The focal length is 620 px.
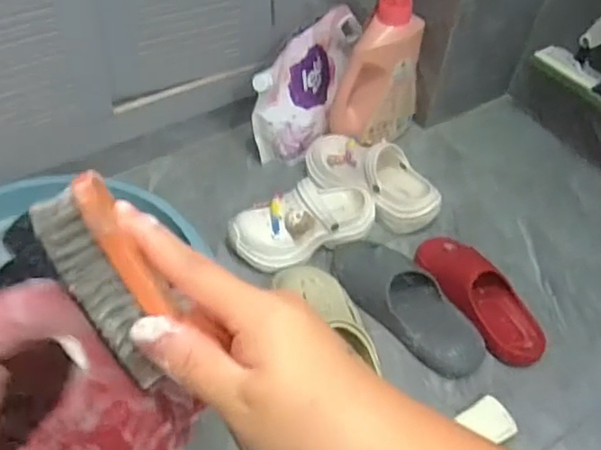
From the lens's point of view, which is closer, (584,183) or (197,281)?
(197,281)

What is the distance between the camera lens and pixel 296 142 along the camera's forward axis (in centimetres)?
119.4

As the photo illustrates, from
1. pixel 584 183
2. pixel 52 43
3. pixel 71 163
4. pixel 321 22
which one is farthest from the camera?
pixel 584 183

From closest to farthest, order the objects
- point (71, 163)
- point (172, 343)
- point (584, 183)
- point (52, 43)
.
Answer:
1. point (172, 343)
2. point (52, 43)
3. point (71, 163)
4. point (584, 183)

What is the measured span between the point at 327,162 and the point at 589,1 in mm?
561

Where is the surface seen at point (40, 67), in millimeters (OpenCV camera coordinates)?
(-391, -237, 900)

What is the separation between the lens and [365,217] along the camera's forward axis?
1081mm

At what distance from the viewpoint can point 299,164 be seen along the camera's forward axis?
120.6 cm

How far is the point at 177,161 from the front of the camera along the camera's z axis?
1190mm

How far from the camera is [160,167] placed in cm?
119.9

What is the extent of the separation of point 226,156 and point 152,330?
37.03 inches

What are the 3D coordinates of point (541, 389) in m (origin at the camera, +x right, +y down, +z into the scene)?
(0.356, 0.242, 0.949)

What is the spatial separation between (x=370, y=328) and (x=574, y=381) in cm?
32.0

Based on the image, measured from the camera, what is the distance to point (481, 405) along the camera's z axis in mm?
911

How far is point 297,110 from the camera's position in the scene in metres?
1.163

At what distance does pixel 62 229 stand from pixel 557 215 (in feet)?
3.609

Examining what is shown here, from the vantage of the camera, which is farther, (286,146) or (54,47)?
(286,146)

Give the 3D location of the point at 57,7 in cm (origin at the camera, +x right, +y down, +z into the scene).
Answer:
(-35.3, -31.5, 86.7)

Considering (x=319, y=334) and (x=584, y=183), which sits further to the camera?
(x=584, y=183)

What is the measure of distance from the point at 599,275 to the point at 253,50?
741 mm

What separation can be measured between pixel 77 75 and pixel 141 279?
772mm

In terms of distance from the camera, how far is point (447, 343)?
94.6cm

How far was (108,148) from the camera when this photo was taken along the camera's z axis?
41.27 inches
